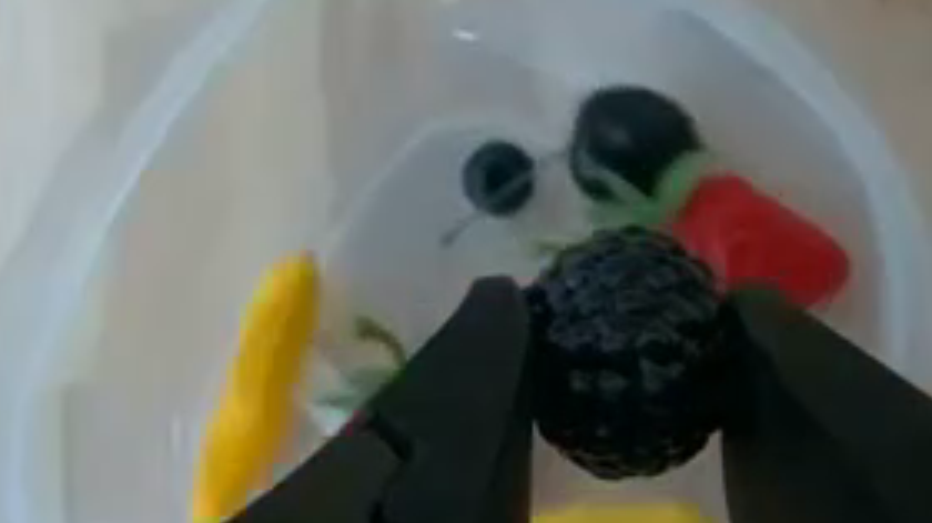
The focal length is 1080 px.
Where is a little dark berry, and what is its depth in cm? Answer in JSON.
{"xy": [634, 348], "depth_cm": 9.6}
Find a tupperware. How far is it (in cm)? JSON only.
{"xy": [131, 211], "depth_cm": 28.1}
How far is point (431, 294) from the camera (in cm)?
23.5
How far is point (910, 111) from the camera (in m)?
0.206
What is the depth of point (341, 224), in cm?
25.1
